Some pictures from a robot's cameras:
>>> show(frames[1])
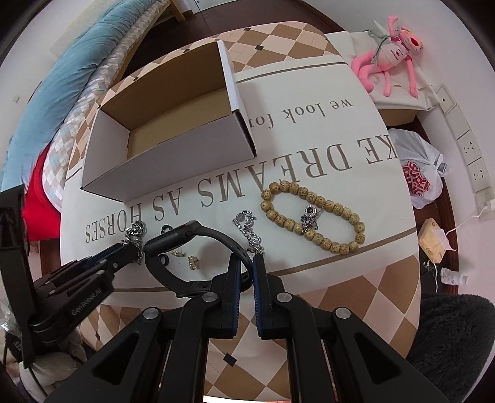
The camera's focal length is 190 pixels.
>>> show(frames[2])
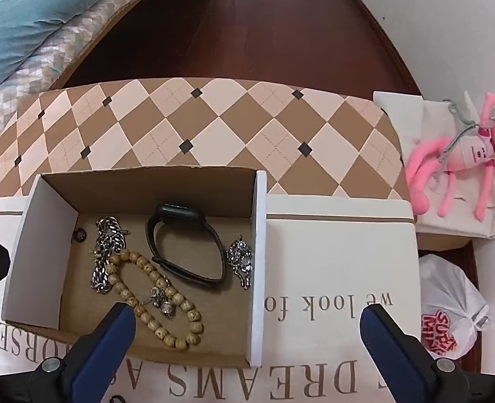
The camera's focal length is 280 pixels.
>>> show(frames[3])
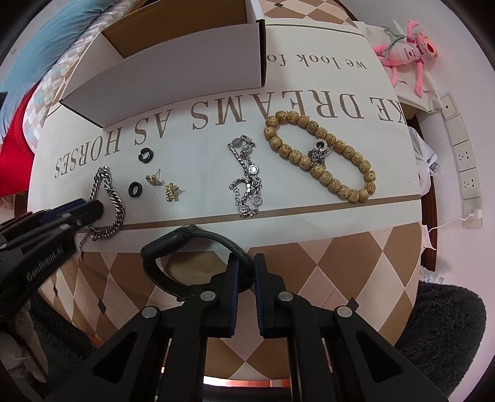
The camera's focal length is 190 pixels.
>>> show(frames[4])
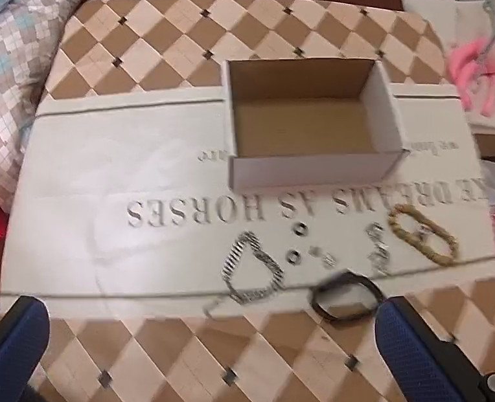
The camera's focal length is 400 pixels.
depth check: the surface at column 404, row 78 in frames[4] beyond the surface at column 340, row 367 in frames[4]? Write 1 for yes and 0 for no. 1
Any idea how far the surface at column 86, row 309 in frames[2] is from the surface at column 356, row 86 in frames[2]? Around 118.4cm, point to point.
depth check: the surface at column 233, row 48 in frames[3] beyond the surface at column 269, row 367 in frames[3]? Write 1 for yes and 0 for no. 0
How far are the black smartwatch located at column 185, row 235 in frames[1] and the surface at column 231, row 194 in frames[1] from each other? Best guess: 7.5cm.
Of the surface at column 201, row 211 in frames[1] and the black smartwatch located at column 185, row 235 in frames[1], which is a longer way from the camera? The surface at column 201, row 211 in frames[1] is the more distant one.
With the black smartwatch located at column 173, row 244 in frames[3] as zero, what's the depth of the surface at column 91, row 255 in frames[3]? Around 2.9cm deeper.
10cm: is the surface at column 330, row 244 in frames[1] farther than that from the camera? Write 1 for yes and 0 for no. 1
